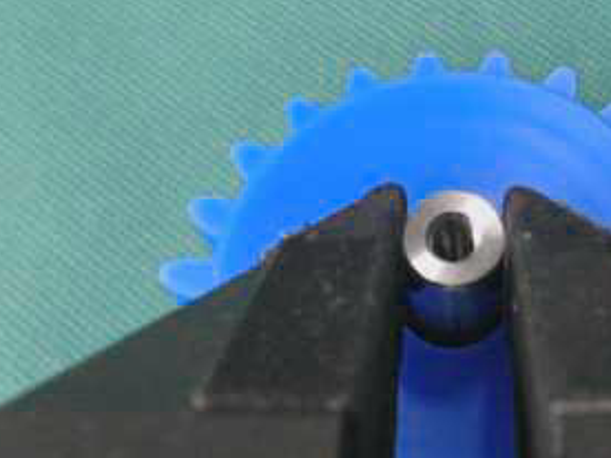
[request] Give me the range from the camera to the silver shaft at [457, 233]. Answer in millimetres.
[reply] The depth is 162 millimetres.
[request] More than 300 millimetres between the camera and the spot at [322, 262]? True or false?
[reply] false
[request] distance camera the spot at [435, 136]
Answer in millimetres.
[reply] About 179 millimetres from the camera.
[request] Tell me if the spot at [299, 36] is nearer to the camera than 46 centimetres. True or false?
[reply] true
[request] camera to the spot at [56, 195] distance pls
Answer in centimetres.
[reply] Depth: 22.9 centimetres.
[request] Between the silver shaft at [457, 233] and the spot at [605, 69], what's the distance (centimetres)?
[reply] Close to 7.4 centimetres.
